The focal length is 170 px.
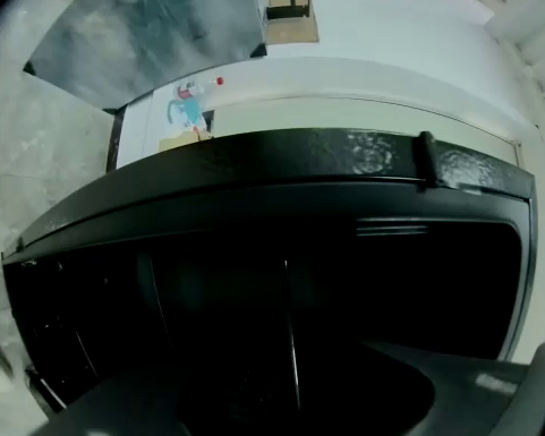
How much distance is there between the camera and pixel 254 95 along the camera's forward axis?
75.2 centimetres

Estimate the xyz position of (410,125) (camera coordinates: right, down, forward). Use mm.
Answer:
(643, -490, 638)

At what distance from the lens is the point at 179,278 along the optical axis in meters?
0.372

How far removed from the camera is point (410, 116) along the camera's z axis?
0.641 meters

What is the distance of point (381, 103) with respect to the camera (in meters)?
0.672

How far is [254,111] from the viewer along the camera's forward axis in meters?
0.774

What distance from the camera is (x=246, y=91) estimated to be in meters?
0.713

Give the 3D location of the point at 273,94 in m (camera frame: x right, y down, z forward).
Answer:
(-0.013, -0.582, 0.743)

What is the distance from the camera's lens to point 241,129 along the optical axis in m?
0.777

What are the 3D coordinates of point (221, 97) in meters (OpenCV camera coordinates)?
(-0.256, -0.575, 0.759)

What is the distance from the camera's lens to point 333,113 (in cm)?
70.8

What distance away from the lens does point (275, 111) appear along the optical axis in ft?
2.476
